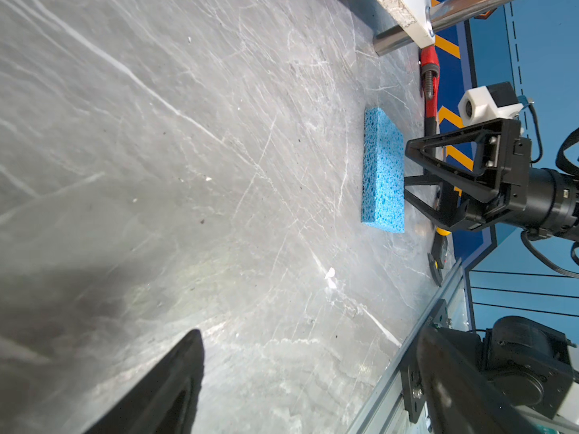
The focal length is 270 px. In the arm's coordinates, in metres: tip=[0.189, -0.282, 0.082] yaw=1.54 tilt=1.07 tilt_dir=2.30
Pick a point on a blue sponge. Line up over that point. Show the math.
Blue sponge: at (384, 138)
Where the gripper would land: (207, 314)
Offset right in the picture ≈ 0.190 m
Offset up in the picture ≈ 0.140 m
Picture right, in the arm's axes = (cos(yaw), sin(yaw)) = (cos(1.54), sin(1.54)) = (0.031, 1.000)
Picture up, in the arm's axes = (-sin(yaw), cos(yaw)) = (-1.000, 0.031)
Move = offset right × picture right + offset up × picture up = 0.190 × (0.031, 1.000) + 0.140 × (-1.000, 0.031) = (-0.134, 0.194) m
New position = tip + move = (0.189, -0.282) + (-0.134, 0.194) = (0.055, -0.088) m
Length of the move = √((-0.134)² + 0.194²) = 0.236 m
Lined up before moving (within 0.02 m)? 0.236 ≥ 0.02, so no
